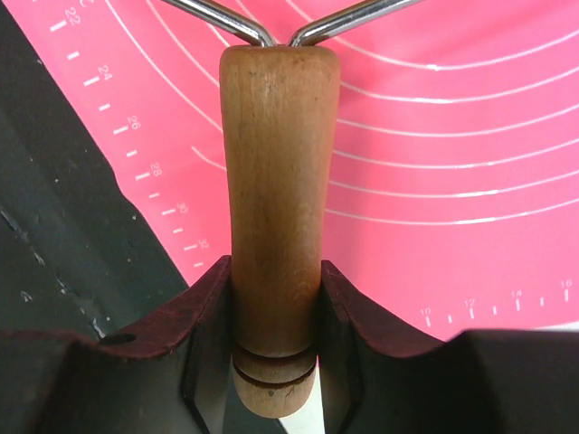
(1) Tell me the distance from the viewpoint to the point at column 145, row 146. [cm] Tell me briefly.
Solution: Roughly 15.0 centimetres.
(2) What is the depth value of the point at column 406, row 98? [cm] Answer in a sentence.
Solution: The depth is 13.1 centimetres.
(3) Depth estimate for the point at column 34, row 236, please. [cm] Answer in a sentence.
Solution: The depth is 17.8 centimetres.
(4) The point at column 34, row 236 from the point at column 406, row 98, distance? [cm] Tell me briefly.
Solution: About 17.0 centimetres, straight-line.
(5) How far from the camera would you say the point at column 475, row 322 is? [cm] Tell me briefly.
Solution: Close to 18.1 centimetres.
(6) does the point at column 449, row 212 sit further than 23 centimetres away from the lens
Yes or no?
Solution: no
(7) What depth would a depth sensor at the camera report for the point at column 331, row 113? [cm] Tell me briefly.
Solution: 9.3 centimetres or so.
